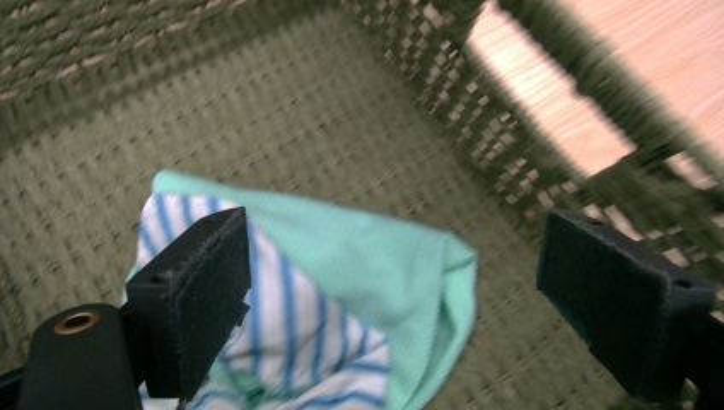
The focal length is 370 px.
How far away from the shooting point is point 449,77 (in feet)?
0.640

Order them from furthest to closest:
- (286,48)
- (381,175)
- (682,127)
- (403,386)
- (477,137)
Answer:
(286,48) > (381,175) > (477,137) > (403,386) > (682,127)

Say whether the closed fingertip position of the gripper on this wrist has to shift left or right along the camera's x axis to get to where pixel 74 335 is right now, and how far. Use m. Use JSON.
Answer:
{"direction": "left", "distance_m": 0.055}

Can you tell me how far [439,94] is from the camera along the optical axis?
0.696 feet

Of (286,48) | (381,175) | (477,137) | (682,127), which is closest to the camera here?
(682,127)

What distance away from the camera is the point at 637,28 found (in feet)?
0.898

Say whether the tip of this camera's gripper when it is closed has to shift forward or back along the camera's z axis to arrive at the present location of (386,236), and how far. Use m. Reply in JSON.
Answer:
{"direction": "forward", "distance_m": 0.071}

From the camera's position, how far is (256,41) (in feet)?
0.824

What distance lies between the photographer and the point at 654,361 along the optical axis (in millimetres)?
66

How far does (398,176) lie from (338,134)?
4.6 centimetres

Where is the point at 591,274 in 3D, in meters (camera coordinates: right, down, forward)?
(0.050, 0.015, 0.080)

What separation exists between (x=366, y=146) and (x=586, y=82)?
12.8 cm

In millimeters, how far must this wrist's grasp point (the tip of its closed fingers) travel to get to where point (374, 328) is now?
84

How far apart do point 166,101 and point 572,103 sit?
0.268 metres

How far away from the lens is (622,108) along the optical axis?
118 mm

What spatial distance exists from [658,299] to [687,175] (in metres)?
0.074

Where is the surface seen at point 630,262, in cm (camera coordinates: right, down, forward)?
(5.1, 1.1, 7.0)

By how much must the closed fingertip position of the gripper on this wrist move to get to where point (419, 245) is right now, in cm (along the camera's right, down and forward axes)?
(1.9, 1.2, 7.0)

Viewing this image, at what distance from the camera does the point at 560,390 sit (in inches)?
7.44

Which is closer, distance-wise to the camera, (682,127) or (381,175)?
(682,127)

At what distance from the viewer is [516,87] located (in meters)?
0.252

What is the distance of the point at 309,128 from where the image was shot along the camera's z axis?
9.11 inches

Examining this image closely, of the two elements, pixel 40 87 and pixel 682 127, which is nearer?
pixel 682 127

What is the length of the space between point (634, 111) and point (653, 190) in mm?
30

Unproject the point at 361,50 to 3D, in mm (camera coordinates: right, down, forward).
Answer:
(-1, -105, 251)

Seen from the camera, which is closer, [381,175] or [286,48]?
[381,175]

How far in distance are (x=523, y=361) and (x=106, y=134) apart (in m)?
0.274
